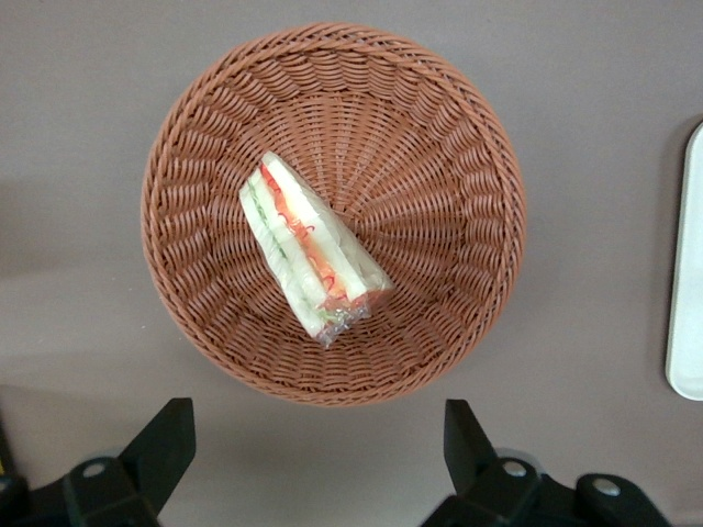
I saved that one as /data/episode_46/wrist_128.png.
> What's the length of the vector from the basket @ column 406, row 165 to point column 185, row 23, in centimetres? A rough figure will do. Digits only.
21
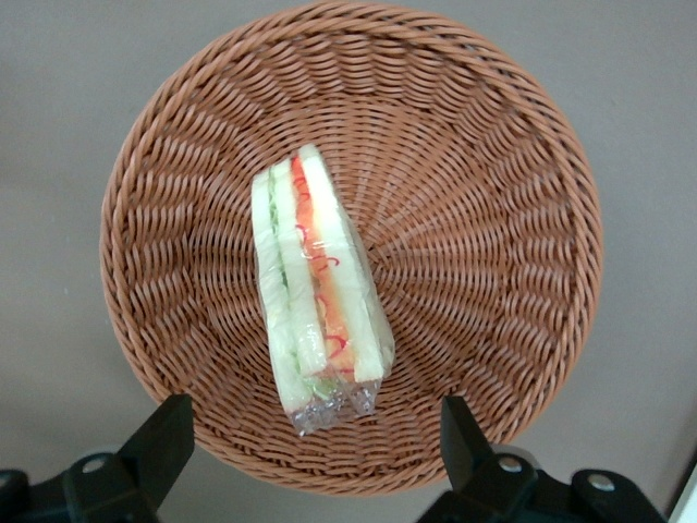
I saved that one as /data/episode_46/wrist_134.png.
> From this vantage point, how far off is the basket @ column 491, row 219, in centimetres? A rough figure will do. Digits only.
28
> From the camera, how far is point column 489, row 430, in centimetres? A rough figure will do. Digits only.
26
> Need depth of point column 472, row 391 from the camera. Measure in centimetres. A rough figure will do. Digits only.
29
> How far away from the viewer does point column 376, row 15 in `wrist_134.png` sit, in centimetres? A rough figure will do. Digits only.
22
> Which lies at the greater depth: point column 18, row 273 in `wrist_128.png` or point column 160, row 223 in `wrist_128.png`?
point column 18, row 273 in `wrist_128.png`
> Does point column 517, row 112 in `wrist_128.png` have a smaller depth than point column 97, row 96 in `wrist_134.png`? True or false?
false
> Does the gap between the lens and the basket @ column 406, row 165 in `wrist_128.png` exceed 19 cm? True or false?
true
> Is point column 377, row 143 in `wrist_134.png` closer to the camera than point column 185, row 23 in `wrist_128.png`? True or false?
true
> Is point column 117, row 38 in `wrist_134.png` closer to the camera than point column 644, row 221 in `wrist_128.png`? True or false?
true
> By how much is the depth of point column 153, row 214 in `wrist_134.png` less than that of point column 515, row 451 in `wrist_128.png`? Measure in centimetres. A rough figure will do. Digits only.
17
